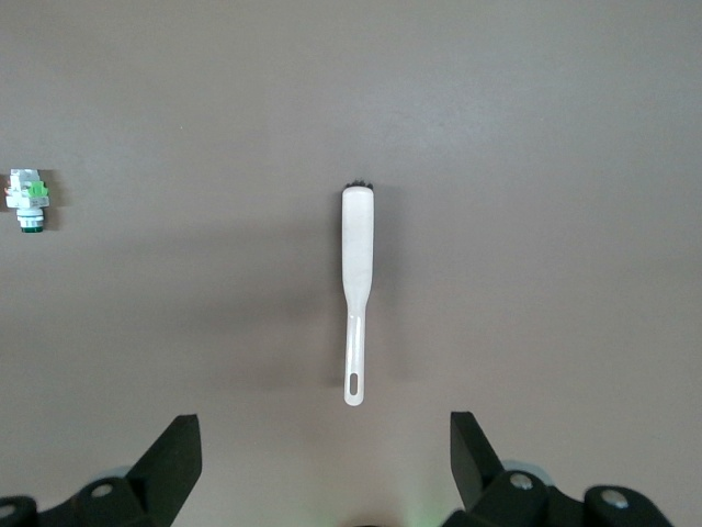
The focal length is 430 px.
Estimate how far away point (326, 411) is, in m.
0.645
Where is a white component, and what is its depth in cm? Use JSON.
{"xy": [27, 200], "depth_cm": 54.6}
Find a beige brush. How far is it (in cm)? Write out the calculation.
Position in the image: (357, 276)
Endpoints: (357, 184), (357, 405)
Size in pixels = 405 - 184 = 221 px
Physical size ~ 30.1 cm
Distance = focal length * physical size / size in pixels = 430 * 30.1 / 221 = 58.6 cm
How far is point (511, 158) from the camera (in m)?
0.545
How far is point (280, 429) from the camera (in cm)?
65.5
